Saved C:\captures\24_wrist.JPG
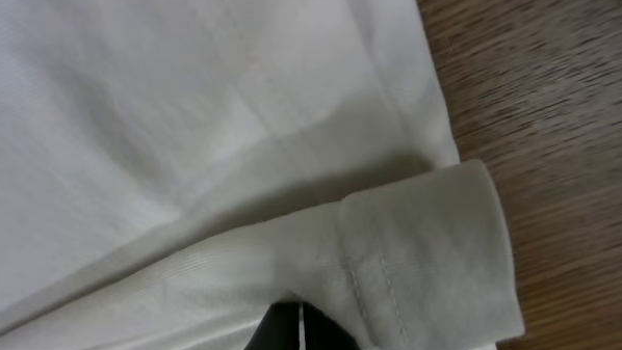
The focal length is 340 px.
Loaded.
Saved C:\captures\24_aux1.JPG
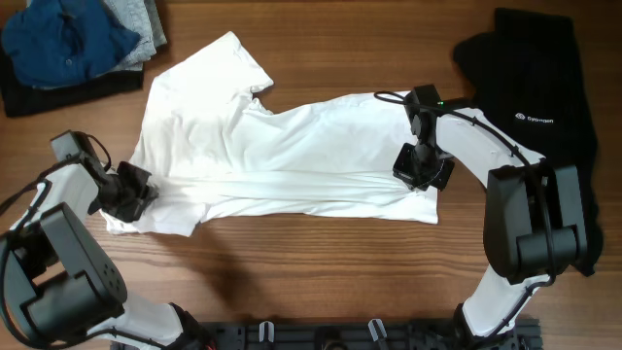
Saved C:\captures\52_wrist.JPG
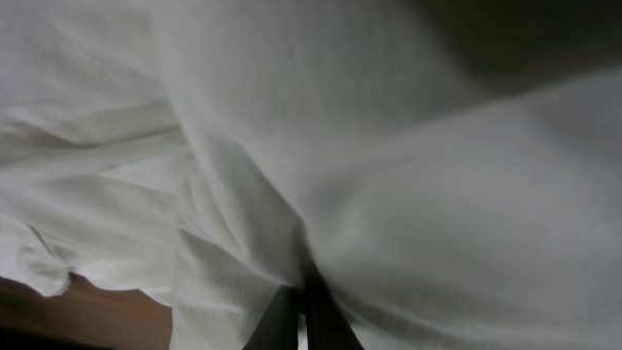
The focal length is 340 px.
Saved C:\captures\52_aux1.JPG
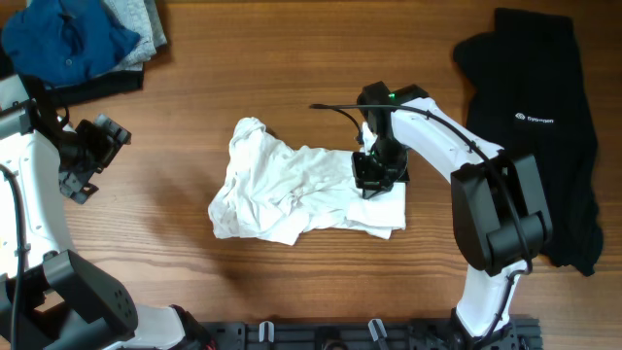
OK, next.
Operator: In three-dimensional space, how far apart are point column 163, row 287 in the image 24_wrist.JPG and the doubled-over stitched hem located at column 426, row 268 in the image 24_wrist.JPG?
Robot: 0.068 metres
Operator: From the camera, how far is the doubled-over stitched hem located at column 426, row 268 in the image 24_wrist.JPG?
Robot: 0.079 metres
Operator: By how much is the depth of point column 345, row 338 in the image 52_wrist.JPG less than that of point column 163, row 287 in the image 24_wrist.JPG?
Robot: 0.029 metres
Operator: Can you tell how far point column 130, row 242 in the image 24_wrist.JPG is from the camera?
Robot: 0.089 metres
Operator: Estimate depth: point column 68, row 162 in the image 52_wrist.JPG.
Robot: 0.105 metres
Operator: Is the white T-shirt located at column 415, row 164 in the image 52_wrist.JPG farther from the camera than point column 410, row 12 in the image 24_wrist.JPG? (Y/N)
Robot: Y
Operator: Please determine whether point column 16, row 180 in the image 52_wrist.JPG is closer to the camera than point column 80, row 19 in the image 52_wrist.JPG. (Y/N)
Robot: N
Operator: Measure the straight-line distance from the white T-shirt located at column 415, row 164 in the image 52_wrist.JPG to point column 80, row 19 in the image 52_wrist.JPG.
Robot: 0.087 metres
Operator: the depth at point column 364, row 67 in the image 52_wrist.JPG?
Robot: 0.071 metres
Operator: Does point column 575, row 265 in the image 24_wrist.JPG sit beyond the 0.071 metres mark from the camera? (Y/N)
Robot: Y
